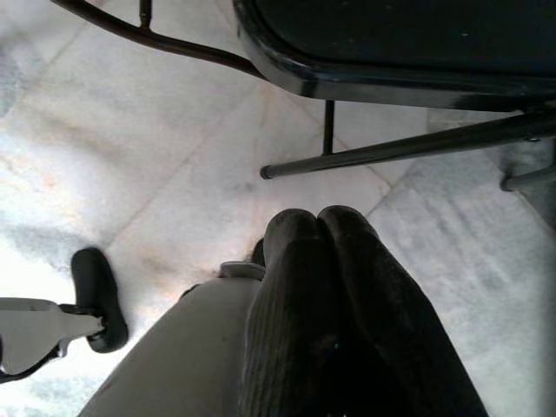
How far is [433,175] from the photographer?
0.627 metres

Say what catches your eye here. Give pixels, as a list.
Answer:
- black chair (400, 44)

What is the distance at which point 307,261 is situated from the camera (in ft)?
0.223

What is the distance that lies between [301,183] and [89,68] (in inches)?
16.62

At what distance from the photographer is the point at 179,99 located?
61.8 centimetres

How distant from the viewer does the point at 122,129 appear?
2.036 ft

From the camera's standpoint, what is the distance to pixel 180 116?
62.0cm

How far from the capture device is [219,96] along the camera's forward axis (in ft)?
2.030

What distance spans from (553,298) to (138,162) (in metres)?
0.781

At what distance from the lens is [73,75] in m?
0.612

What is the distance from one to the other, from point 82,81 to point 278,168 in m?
0.380

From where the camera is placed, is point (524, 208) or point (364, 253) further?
point (524, 208)

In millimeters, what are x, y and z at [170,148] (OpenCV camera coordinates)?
(-188, -101, 622)

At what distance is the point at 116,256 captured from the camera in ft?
2.062

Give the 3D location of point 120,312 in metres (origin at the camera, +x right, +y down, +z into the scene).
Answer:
(-0.280, 0.190, 0.626)

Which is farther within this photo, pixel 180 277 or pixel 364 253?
pixel 180 277

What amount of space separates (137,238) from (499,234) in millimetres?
647
